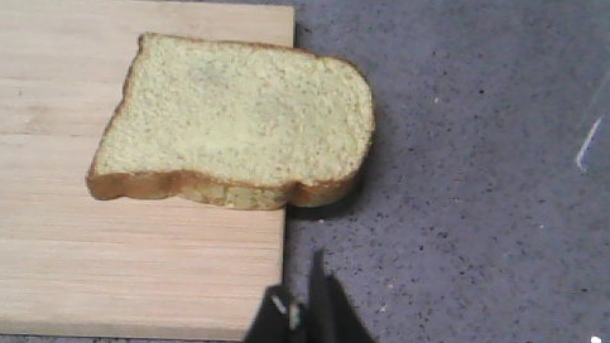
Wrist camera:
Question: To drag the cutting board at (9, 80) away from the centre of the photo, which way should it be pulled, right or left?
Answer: Left

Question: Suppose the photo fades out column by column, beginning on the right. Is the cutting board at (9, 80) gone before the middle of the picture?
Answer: No

